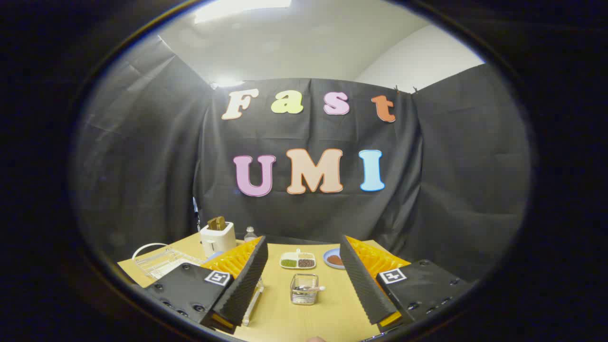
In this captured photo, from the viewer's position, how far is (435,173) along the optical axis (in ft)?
2.72

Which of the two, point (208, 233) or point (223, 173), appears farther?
point (223, 173)

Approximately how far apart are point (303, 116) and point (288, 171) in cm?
49.0

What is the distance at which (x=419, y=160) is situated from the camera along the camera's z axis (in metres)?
0.97

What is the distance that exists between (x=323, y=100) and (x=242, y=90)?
744 millimetres

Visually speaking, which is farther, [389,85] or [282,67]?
[282,67]

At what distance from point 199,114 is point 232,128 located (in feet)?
1.41

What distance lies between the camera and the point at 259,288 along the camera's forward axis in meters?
0.36

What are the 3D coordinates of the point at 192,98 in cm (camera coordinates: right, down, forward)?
(-102.0, -81.2, 92.2)

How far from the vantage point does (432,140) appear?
0.86 m

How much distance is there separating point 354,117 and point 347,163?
429mm

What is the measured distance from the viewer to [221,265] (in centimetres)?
8.0

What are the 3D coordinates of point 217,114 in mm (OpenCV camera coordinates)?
(-780, -635, 1090)

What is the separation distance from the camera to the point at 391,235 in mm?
915

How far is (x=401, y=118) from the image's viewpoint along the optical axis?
1.04 meters

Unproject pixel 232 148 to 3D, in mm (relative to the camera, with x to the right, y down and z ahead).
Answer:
(-560, -247, 1060)

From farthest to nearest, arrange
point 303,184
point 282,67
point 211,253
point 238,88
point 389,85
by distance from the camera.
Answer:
point 282,67
point 389,85
point 238,88
point 303,184
point 211,253

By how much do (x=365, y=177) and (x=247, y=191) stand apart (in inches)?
32.01

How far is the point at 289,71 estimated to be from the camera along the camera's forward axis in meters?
1.96

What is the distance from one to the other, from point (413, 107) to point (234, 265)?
1.59 meters

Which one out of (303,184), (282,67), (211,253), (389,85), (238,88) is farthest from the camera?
(282,67)

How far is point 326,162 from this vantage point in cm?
102.5
